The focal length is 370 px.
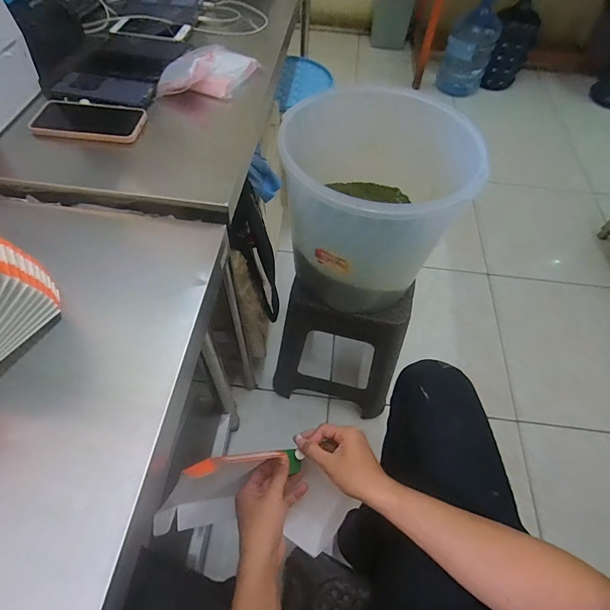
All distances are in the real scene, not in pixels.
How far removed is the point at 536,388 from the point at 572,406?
11.4 centimetres

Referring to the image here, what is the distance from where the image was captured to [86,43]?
2.522 ft

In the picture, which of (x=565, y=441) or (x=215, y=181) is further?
(x=565, y=441)

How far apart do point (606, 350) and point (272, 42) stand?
148.0cm

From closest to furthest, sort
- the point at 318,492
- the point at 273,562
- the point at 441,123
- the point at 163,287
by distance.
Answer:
the point at 273,562 → the point at 163,287 → the point at 318,492 → the point at 441,123

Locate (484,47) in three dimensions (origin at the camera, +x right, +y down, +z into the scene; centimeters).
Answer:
(106.4, -152.3, 221.8)

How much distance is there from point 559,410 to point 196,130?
1347 millimetres

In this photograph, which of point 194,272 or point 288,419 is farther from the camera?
point 288,419

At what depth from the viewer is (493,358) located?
134.4 cm

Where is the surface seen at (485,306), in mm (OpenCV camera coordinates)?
(706, 7, 1463)

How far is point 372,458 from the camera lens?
497mm

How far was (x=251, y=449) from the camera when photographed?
1151 mm

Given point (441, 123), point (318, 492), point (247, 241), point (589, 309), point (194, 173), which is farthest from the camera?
point (589, 309)

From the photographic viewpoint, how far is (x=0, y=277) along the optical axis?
35.0 centimetres

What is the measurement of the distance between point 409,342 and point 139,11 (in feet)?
4.048

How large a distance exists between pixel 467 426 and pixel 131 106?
0.759m

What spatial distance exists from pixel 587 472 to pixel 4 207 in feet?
4.880

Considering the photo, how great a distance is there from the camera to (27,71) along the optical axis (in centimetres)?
60.5

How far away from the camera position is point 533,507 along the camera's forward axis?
3.599ft

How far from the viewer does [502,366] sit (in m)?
1.329

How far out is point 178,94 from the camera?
0.674 m

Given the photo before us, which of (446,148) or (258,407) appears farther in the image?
(258,407)

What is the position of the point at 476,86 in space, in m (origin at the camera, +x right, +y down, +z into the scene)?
(1.088, -1.385, 2.378)
